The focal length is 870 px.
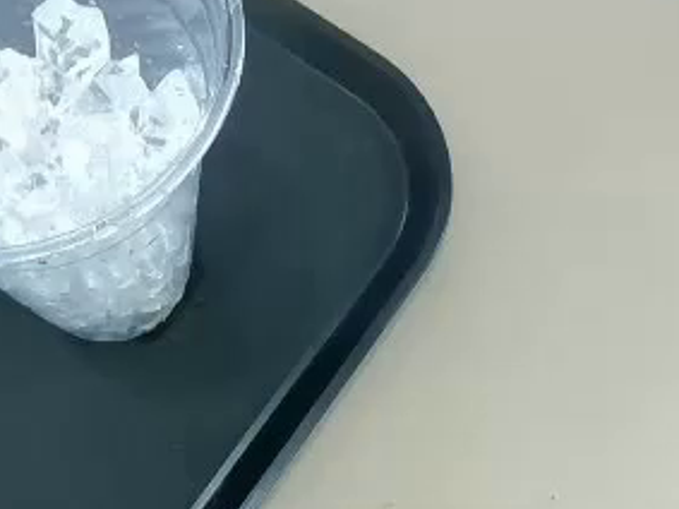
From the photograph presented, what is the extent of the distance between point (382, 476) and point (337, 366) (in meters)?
0.040

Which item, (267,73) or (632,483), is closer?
(632,483)

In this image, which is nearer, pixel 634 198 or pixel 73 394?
pixel 73 394

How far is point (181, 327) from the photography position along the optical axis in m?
0.294

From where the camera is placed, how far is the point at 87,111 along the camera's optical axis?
188 mm

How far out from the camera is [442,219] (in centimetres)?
30.7

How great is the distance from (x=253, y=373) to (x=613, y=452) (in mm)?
128

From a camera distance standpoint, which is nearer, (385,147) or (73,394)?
(73,394)

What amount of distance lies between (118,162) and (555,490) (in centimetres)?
18.5

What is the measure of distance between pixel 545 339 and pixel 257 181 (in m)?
0.116

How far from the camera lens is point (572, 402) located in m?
0.293

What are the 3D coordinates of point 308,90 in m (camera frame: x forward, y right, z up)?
(0.321, -0.011, 0.061)

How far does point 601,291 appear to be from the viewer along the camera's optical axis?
0.999 feet

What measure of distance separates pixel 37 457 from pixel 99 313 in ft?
0.215

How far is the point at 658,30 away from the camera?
337mm

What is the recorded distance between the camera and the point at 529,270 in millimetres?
305

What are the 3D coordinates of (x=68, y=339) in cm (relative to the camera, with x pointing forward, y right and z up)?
(29.2, -9.4, -2.9)

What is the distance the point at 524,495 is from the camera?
283 millimetres

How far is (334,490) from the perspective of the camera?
282mm

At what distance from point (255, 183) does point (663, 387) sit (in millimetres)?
163

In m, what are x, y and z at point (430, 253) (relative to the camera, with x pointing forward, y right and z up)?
(0.305, 0.032, 0.001)
